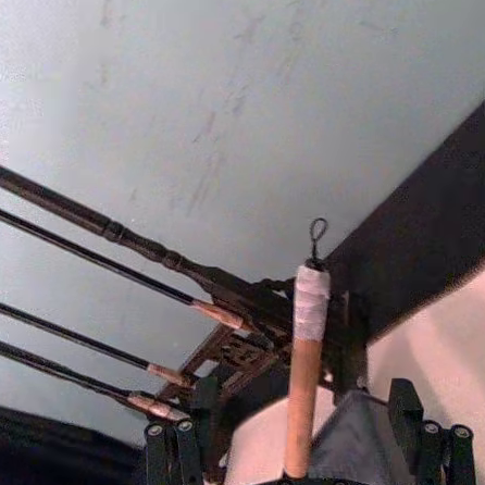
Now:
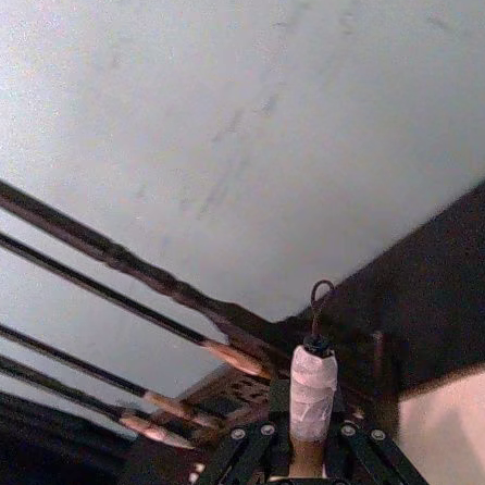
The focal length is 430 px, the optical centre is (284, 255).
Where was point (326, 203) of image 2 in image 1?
[297, 190]
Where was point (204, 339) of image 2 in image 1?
[193, 300]
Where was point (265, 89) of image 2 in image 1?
[233, 92]
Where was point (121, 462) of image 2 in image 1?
[131, 469]
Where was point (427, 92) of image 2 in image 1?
[369, 84]
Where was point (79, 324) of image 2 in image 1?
[84, 330]
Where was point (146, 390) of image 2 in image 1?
[148, 363]
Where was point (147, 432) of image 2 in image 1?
[152, 408]
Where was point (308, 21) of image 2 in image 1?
[262, 31]
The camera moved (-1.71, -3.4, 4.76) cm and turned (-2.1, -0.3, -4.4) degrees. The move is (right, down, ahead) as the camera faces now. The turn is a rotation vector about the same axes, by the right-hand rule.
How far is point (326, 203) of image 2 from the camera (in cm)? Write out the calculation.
In image 1: (297, 190)
Lens distortion: small
With the camera's turn undone = (297, 190) rotated by (2.1, 0.3, 4.4) degrees = (305, 175)
Shift in y = 175 - 203 = -28 px
Pixels from centre = 175 - 255 = -80 px
Depth = (focal length * move down - pixels from centre * move ahead) / shift = (430 * (-3.4) - (-80) * 4.76) / (-28) = (-1462 - (-380.8)) / (-28) = -1081.2 / (-28) = 38.6 cm
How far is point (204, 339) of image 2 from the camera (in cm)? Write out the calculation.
In image 1: (193, 300)
Lens distortion: small
With the camera's turn undone = (193, 300) rotated by (2.1, 0.3, 4.4) degrees = (193, 277)
Shift in y = 277 - 339 = -62 px
Pixels from centre = 277 - 255 = 22 px
Depth = (focal length * move down - pixels from centre * move ahead) / shift = (430 * (-3.4) - 22 * 4.76) / (-62) = (-1462 - 104.72) / (-62) = -1566.72 / (-62) = 25.3 cm
